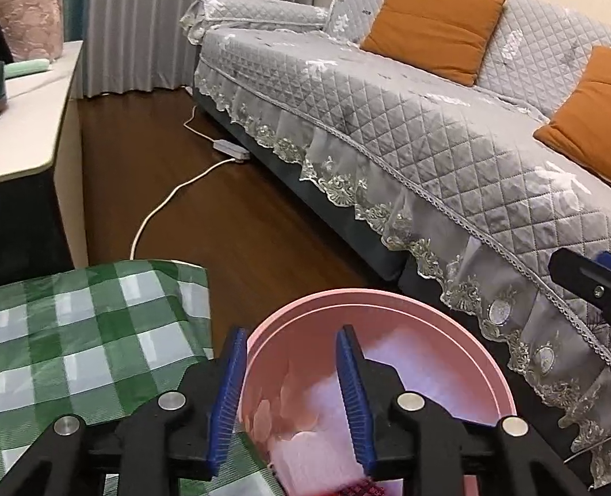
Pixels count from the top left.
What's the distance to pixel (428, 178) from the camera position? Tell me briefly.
Close to 22.2 inches.
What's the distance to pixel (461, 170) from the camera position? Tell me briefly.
Close to 19.9 inches.
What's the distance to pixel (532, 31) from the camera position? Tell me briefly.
Close to 33.1 inches.
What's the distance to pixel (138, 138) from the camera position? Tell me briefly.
Close to 49.4 inches.
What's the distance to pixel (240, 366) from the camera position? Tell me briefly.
Close to 4.1 inches.
